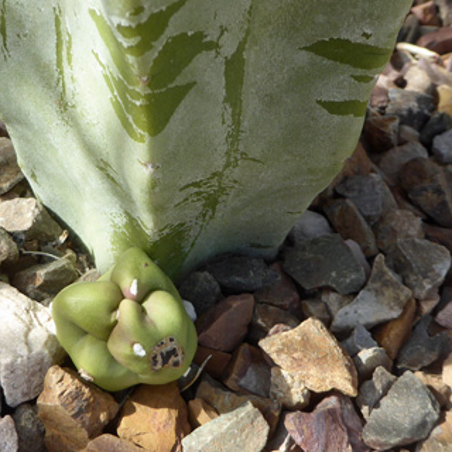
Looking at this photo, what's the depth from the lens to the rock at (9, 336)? 32.6 cm
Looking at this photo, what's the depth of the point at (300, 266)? 36.2 cm
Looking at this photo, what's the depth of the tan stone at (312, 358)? 33.1 cm
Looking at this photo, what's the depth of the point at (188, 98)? 28.0 cm
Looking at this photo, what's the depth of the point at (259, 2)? 26.8 cm
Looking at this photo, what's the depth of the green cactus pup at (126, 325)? 30.7 cm
